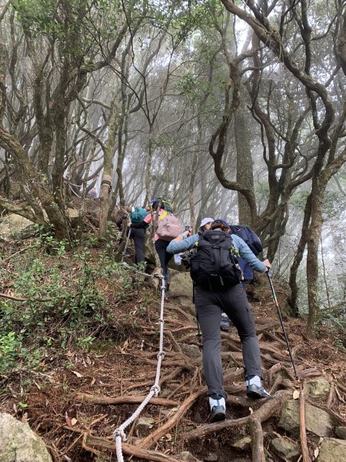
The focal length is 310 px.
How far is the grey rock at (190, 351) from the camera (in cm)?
482.0
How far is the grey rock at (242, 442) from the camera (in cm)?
277.3
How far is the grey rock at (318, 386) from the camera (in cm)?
379.5
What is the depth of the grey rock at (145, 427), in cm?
299.0
